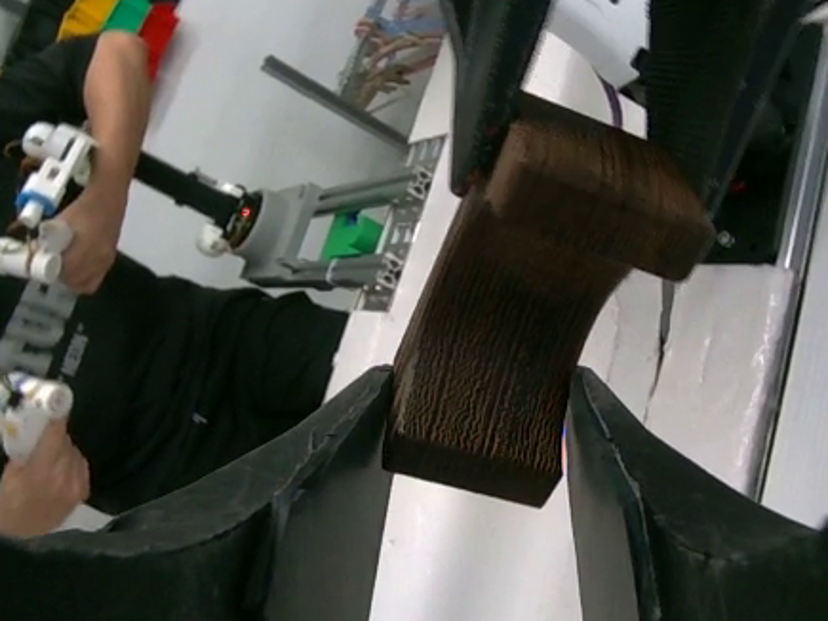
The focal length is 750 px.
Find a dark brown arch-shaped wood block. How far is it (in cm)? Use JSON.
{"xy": [579, 204], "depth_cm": 10.7}
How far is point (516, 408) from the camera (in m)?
0.130
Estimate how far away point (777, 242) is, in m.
0.519
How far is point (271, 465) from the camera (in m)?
0.092
